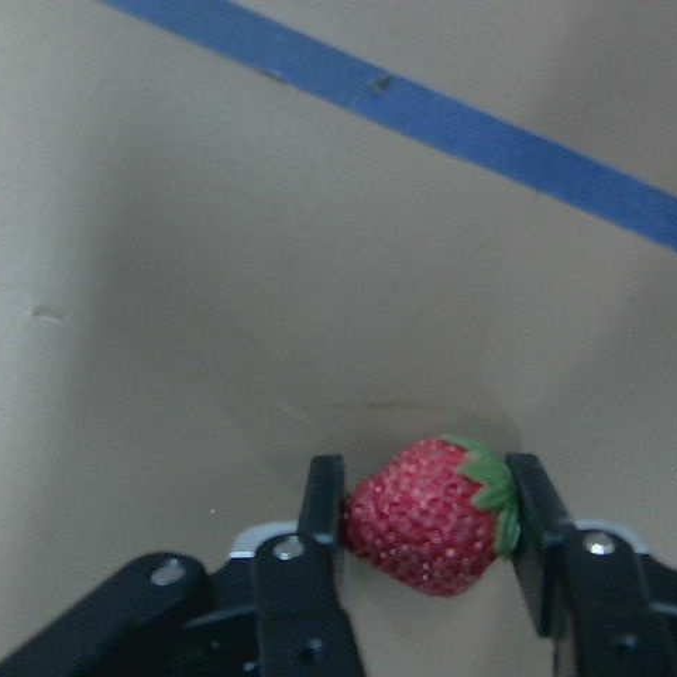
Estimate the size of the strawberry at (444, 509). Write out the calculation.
Real span ≈ 3.5 cm
Edge pixels: (374, 565), (504, 464)
Span in pixels = √((504 − 374)² + (565 − 464)²) = 165 px
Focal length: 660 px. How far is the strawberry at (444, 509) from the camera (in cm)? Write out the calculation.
Depth = focal length × real span / span in pixels = 660 × 3.5 / 165 = 14.0 cm
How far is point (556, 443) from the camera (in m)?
0.150
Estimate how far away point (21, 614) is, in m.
0.175
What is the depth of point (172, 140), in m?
0.135
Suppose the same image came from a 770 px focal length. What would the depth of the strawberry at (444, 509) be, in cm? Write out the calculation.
Depth = focal length × real span / span in pixels = 770 × 3.5 / 165 = 16.3 cm
